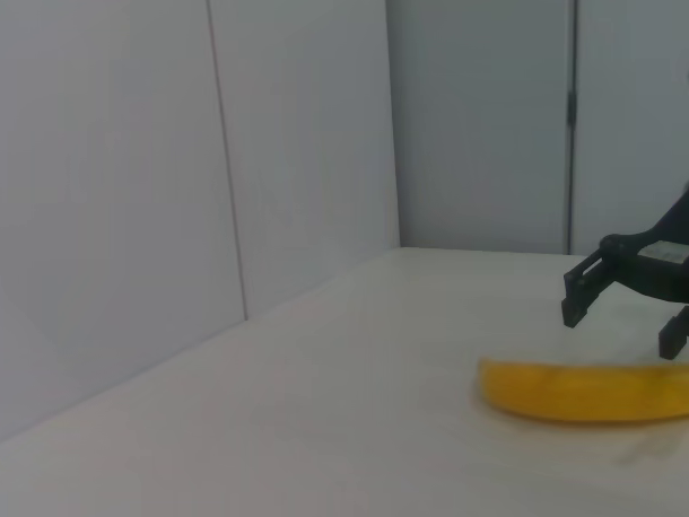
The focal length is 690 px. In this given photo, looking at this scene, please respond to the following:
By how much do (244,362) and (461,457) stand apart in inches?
9.86

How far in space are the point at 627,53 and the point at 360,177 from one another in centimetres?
35.0

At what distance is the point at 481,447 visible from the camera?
0.45m

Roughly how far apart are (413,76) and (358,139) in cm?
14.0

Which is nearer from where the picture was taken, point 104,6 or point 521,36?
point 104,6

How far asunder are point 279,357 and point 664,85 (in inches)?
21.82

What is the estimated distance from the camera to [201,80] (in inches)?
25.28

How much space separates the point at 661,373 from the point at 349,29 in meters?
0.56

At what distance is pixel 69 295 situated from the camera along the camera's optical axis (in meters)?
0.54

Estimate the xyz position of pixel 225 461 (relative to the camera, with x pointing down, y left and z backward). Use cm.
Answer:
(13.5, 7.9, -45.9)

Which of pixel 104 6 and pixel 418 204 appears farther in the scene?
pixel 418 204

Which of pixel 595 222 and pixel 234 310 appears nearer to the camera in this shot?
pixel 234 310

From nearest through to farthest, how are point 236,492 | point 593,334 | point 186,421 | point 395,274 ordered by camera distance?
point 236,492
point 186,421
point 593,334
point 395,274

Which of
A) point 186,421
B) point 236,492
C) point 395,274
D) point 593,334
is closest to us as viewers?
point 236,492

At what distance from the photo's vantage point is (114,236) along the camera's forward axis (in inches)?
22.58

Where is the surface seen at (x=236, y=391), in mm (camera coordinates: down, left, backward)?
(109, 89, -566)

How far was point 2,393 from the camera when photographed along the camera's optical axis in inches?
19.89

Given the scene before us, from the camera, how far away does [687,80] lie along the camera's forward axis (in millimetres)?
802

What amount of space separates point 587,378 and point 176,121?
15.94 inches

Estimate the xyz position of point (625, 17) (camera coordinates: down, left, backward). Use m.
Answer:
(-0.282, -0.327, -0.814)

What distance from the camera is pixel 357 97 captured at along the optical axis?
881 millimetres

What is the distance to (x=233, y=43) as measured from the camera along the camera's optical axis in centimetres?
67.6

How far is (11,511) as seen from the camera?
1.382 ft
